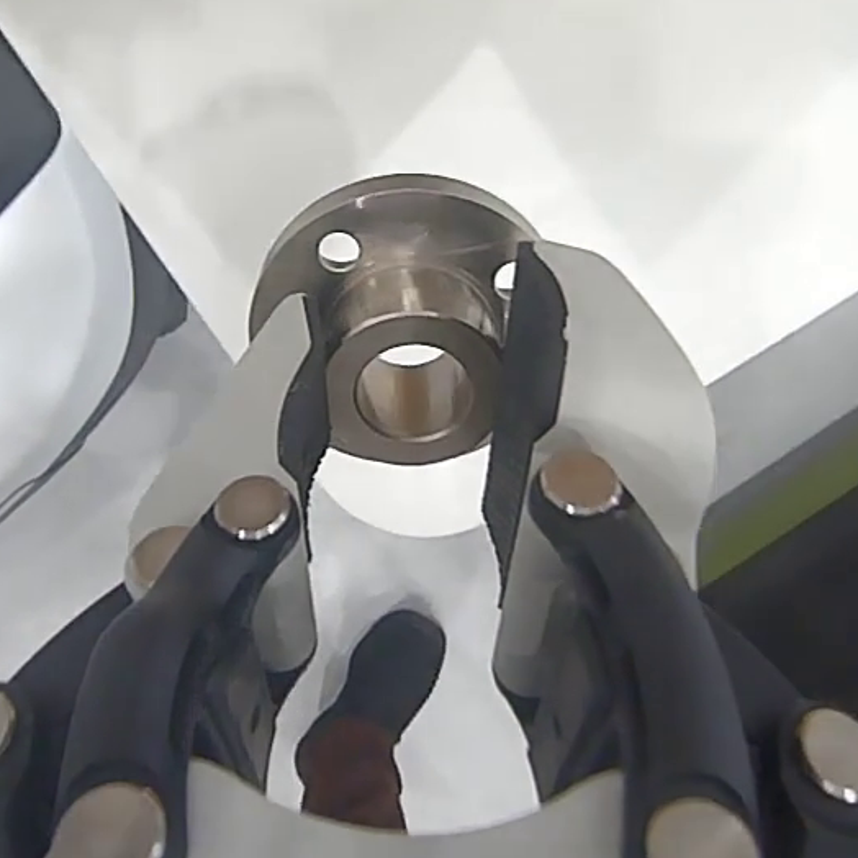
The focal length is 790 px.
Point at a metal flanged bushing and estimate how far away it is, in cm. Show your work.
Pixel: (398, 262)
Endpoints: (353, 454), (412, 175)
Apparent size = sqrt((412 - 353)^2 + (454 - 175)^2) = 285 px
Actual size: about 4.7 cm
Distance = focal length * actual size / apparent size = 790 * 4.7 / 285 = 13.0 cm
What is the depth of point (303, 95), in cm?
28.7
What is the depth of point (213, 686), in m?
0.074
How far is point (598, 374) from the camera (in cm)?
9.9
